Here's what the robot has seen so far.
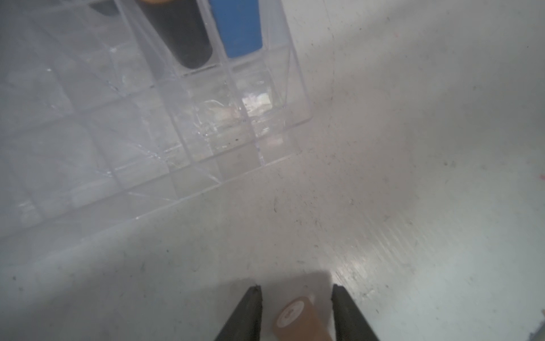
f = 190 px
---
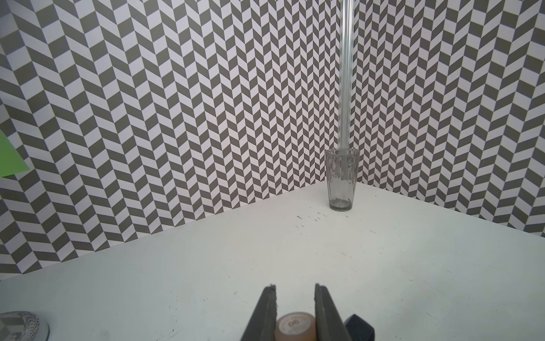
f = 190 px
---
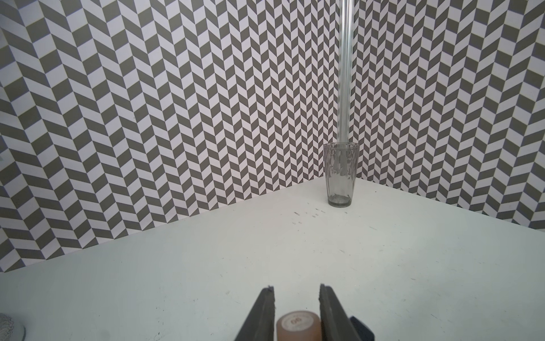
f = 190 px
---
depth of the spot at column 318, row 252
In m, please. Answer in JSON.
{"answer_m": 0.319}

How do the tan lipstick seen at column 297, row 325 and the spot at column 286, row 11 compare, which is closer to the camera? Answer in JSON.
{"answer": "tan lipstick seen at column 297, row 325"}

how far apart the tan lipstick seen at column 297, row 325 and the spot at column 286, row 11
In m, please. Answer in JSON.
{"answer_m": 0.643}

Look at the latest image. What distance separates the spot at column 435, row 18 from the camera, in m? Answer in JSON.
{"answer_m": 0.444}

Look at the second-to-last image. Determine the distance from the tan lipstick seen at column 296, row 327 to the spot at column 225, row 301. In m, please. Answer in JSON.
{"answer_m": 0.235}

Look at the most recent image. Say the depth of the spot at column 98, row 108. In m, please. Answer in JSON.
{"answer_m": 0.363}

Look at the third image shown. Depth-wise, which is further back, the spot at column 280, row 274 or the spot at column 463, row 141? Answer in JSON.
{"answer": "spot at column 463, row 141"}

